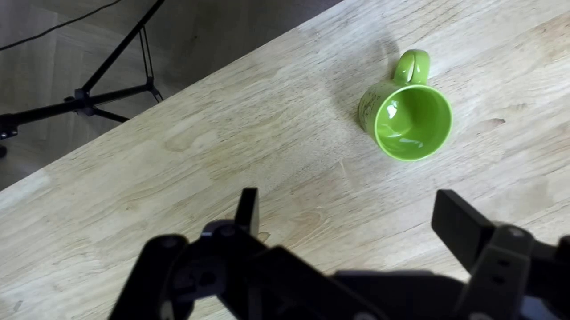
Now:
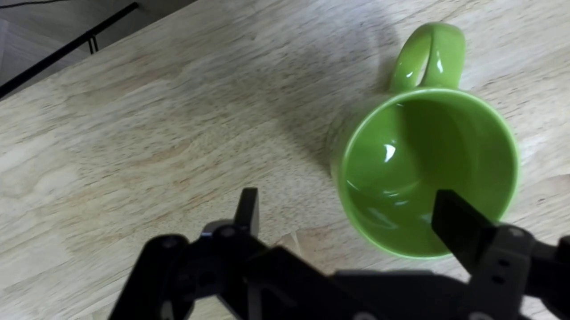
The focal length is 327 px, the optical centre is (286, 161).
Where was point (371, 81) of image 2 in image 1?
[383, 73]
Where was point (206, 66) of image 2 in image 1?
[290, 69]
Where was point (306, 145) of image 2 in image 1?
[347, 111]
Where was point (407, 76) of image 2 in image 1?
[403, 72]
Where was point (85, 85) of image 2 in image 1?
[221, 84]
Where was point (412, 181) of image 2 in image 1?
[407, 127]
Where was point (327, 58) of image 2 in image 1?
[358, 61]
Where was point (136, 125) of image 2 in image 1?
[250, 105]
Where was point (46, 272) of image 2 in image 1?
[197, 193]
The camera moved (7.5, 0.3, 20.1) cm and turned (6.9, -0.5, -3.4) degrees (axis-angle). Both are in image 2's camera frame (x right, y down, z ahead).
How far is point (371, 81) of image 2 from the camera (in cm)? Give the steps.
Same point in image 1: (383, 73)
Lens distortion: small
Corrected for the turn = (383, 73) rotated by (-6.9, 0.5, 3.4) degrees = (388, 120)
Parallax in y = 120 - 81 = 39 px
Pixels from centre = 120 - 161 = -41 px
Depth = (focal length · move down - pixels from centre · move ahead) / parallax = (327 · 0.3 - (-41) · 20.1) / 39 = (98.1 - (-824.1)) / 39 = 922.2 / 39 = 23.6 cm
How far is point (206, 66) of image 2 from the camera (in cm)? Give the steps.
Same point in image 1: (290, 69)
Lens distortion: small
Corrected for the turn = (290, 69) rotated by (-6.9, 0.5, 3.4) degrees = (297, 111)
Parallax in x = 297 - 206 = 91 px
Pixels from centre = 297 - 286 = 11 px
Depth = (focal length · move right - pixels from centre · move ahead) / parallax = (327 · 7.5 - 11 · 20.1) / 91 = (2452.5 - 221.1) / 91 = 2231.4 / 91 = 24.5 cm
